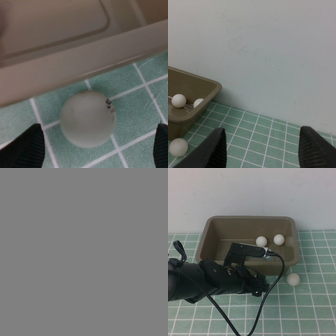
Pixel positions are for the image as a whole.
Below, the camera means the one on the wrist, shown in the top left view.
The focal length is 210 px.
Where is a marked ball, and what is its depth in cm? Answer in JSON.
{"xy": [87, 118], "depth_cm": 13.8}
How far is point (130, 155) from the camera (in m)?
0.164
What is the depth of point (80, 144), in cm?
14.1
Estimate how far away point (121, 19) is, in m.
0.208
